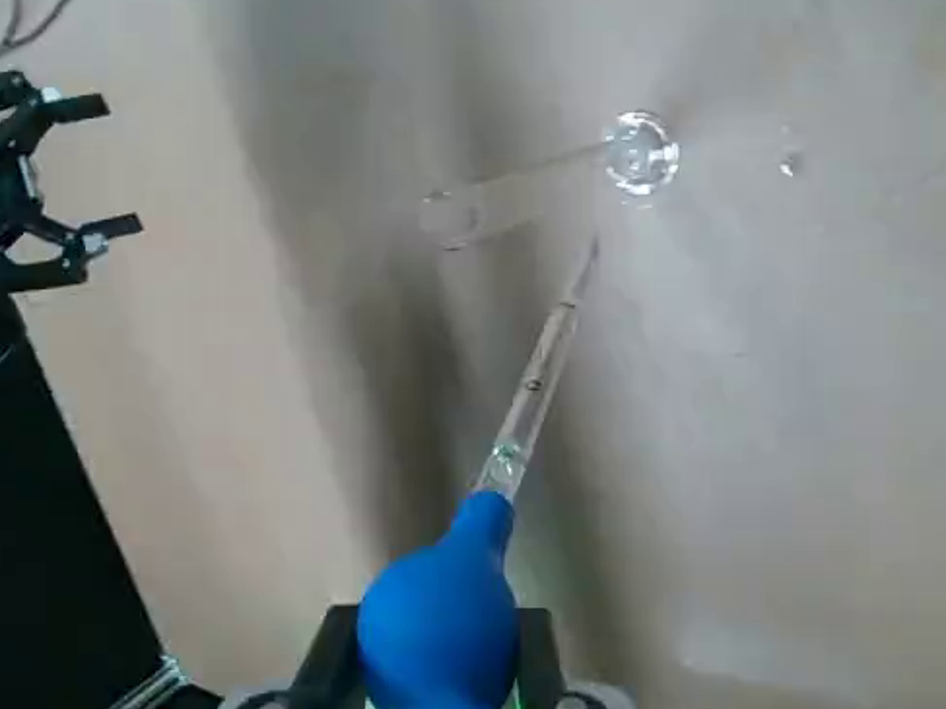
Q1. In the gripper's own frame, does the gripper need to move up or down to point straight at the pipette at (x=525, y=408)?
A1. Move the gripper up.

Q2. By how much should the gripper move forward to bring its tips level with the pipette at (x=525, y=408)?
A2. Around 3.5 inches forward.

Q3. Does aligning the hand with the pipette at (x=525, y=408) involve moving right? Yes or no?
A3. Yes.

